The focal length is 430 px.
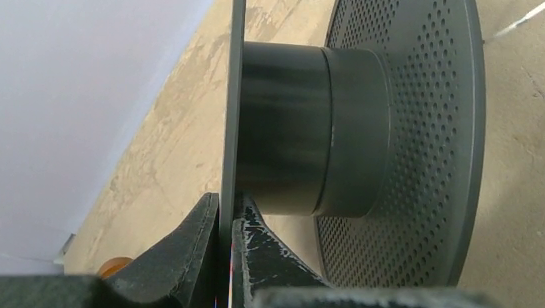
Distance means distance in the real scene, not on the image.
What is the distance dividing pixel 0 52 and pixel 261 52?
1.558 feet

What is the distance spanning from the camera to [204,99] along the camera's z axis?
47.2 cm

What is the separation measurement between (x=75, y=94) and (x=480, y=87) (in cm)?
56.0

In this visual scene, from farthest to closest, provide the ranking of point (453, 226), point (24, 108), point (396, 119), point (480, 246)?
point (24, 108) → point (480, 246) → point (396, 119) → point (453, 226)

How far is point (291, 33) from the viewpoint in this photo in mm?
392

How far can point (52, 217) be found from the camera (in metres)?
0.639

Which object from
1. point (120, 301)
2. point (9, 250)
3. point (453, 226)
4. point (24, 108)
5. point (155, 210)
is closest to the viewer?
point (120, 301)

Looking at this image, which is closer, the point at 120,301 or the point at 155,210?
the point at 120,301

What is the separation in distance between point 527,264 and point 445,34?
0.126 m

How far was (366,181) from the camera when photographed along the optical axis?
6.60 inches

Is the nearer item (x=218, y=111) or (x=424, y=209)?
(x=424, y=209)

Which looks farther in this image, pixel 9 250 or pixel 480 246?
pixel 9 250

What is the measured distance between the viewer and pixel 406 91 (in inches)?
5.94

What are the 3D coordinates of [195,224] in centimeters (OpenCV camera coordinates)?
(-2.0, 1.8, 10.9)

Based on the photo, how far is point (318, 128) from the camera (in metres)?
0.168

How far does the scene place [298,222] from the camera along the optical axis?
306 mm

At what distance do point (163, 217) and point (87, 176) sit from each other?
0.248 m

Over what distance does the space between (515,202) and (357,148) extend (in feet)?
0.319

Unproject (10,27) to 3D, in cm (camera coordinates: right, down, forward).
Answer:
(-31.8, -15.3, 49.4)

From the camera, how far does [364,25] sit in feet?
0.634

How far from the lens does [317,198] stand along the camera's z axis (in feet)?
0.580

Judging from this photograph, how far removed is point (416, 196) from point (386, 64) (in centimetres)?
5.6

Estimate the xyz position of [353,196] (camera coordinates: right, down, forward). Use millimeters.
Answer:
(32, 16, 172)
